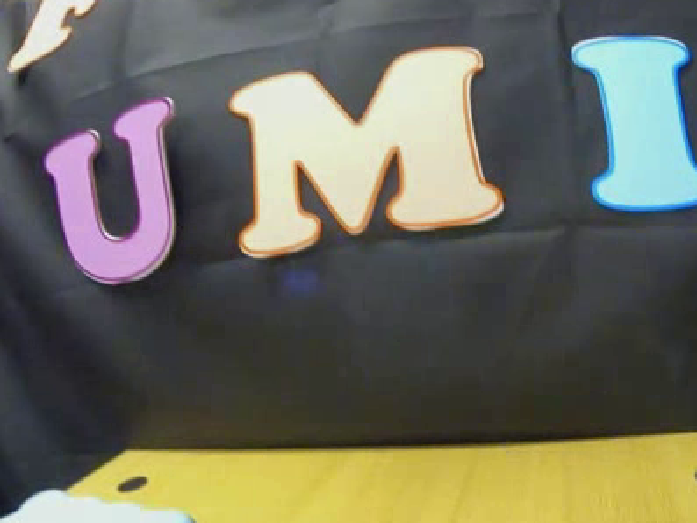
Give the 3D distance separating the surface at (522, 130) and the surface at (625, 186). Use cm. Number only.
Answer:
16.9
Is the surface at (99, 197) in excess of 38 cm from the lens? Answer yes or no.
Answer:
Yes.
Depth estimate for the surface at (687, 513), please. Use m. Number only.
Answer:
0.452
